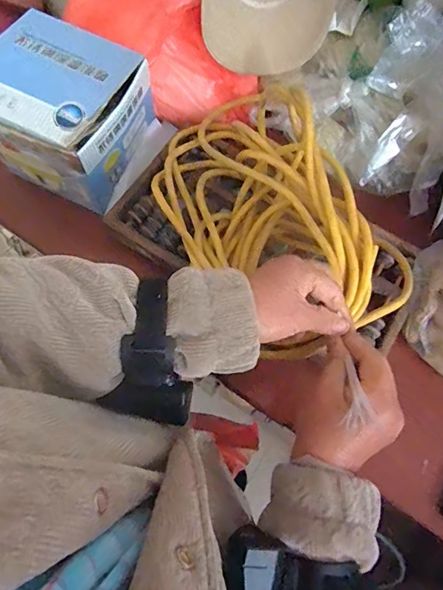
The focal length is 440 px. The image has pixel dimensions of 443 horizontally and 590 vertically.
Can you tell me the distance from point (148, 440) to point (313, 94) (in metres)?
0.43

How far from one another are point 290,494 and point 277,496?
11mm

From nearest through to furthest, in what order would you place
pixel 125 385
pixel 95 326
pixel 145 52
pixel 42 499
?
pixel 42 499 < pixel 95 326 < pixel 125 385 < pixel 145 52

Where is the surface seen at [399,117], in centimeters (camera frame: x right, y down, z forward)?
(19.8, -19.8, 48.1)

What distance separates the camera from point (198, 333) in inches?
11.53

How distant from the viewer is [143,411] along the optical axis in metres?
0.33

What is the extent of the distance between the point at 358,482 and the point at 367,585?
62 mm

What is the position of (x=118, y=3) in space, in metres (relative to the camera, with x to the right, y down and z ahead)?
(-0.123, -0.350, 0.517)

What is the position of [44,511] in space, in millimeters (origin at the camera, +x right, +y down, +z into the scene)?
(-70, 86, 176)

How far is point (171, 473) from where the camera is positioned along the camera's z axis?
26.3 cm

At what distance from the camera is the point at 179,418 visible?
0.34 meters

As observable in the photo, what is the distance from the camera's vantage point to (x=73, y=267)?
30.1 cm

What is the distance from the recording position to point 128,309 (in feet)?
0.95

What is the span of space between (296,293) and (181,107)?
336 mm

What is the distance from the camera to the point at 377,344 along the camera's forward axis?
0.47m

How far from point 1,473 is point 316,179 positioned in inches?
13.33

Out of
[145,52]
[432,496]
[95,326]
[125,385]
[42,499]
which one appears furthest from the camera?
[145,52]

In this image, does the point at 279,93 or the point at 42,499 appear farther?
the point at 279,93

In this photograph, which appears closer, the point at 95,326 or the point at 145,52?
the point at 95,326

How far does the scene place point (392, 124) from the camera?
0.48 m

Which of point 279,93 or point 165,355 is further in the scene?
point 279,93

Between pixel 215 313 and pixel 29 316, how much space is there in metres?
0.12

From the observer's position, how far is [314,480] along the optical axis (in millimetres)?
305
